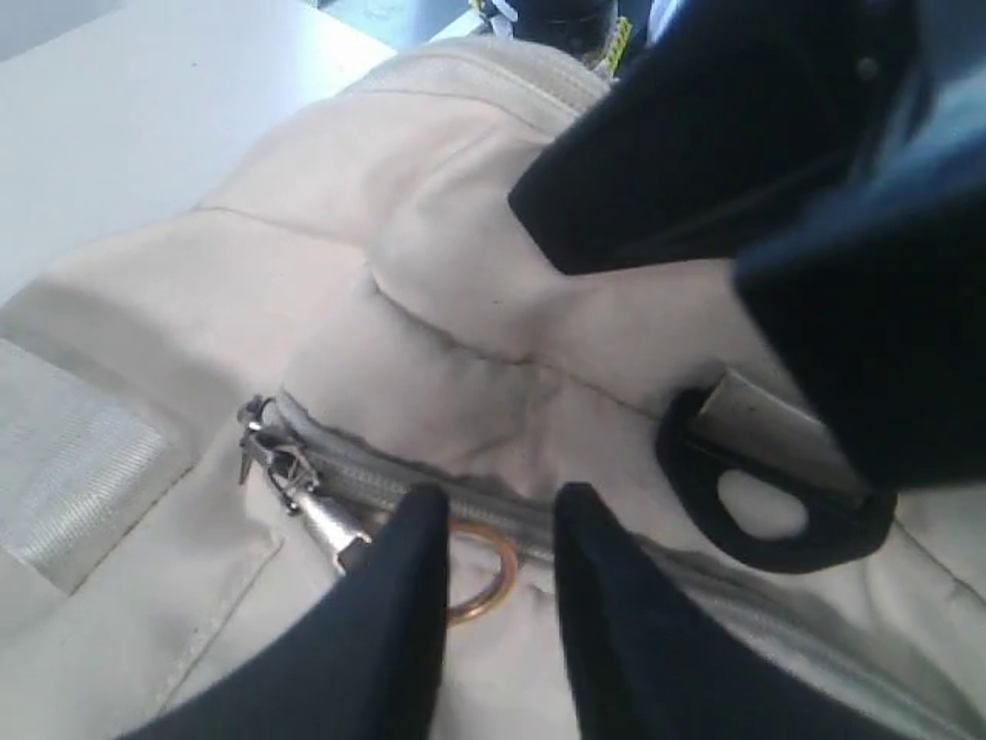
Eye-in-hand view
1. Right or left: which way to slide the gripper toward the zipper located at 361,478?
Left
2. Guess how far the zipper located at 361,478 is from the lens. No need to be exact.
7 inches
